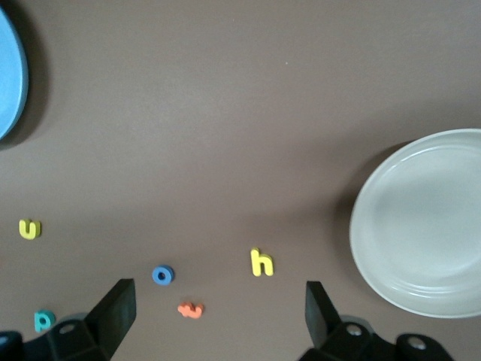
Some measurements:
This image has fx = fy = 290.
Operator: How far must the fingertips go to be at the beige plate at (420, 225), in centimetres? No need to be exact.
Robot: 25 cm
